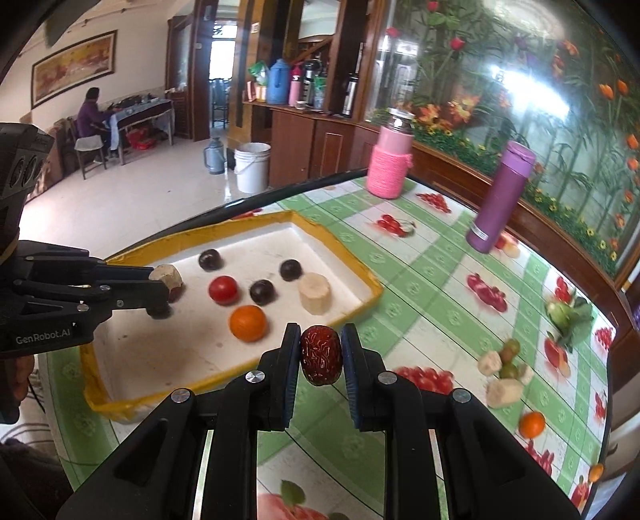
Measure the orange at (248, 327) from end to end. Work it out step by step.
Physical span ≈ 3.4 cm
Endpoints: (248, 305), (248, 342)
Span in the image = 342 − 305 = 37 px
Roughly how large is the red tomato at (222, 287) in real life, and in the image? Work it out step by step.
Physical span ≈ 3.1 cm
Endpoints: (220, 276), (226, 305)
Span in the image = √((226 − 220)² + (305 − 276)²) = 30 px
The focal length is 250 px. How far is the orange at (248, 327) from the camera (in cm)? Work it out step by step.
Depth = focal length × physical span / span in the image = 250 × 3.4 / 37 = 23.0 cm
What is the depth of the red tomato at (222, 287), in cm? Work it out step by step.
Depth = focal length × physical span / span in the image = 250 × 3.1 / 30 = 25.8 cm
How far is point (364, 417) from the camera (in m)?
0.065
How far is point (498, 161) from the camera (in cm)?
89.3
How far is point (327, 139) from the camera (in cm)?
135.3
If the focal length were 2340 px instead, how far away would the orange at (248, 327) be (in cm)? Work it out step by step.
Depth = focal length × physical span / span in the image = 2340 × 3.4 / 37 = 215.0 cm
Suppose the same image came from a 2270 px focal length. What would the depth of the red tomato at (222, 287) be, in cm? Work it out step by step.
Depth = focal length × physical span / span in the image = 2270 × 3.1 / 30 = 234.6 cm
